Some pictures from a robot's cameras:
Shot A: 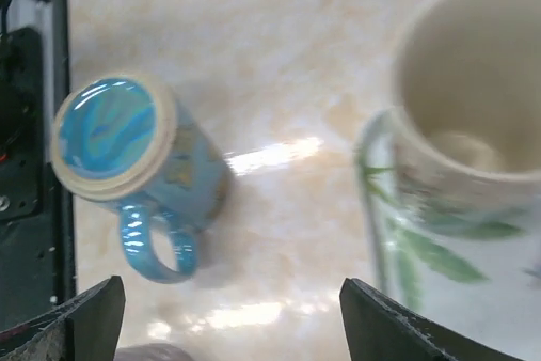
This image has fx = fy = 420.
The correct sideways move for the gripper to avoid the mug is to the right.
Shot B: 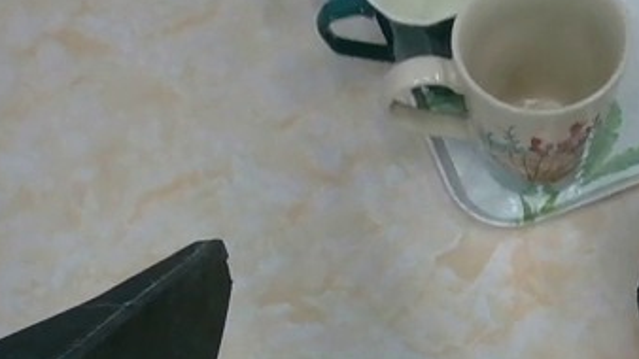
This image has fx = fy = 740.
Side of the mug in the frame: right.
